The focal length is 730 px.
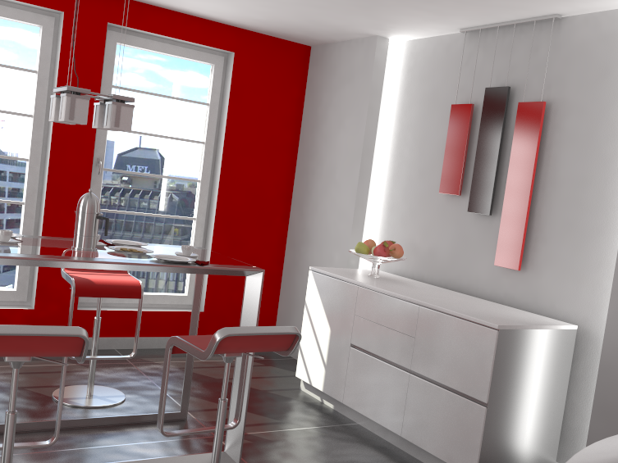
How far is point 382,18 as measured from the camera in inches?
191

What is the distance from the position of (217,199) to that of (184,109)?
0.75 meters

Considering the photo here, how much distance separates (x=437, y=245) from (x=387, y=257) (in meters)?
0.45

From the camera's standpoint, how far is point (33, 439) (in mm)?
3691

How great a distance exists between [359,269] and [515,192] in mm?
1390

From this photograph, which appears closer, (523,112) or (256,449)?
(256,449)

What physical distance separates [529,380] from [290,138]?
3222 mm

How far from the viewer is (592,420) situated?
140 inches

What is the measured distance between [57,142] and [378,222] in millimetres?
2389

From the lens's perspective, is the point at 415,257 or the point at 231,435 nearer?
the point at 231,435

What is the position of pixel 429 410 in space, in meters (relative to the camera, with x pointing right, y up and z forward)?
(0.65, -0.97, 3.90)

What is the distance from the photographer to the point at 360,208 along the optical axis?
5.50 meters

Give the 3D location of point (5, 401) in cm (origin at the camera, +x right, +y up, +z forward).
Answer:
(-171, -96, 419)

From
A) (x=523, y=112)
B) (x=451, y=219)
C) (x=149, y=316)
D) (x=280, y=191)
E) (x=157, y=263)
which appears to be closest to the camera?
(x=157, y=263)

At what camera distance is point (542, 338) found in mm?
3707

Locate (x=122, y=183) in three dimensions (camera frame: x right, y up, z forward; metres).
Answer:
(-1.42, 0.37, 5.65)

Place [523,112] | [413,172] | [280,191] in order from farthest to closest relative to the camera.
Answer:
1. [280,191]
2. [413,172]
3. [523,112]

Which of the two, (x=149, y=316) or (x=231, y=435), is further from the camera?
(x=149, y=316)

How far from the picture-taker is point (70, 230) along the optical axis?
212 inches

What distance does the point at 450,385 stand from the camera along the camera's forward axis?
3.78m

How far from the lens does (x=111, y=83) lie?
18.0ft

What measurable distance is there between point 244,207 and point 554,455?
10.5 feet

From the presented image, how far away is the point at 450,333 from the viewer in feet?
12.5
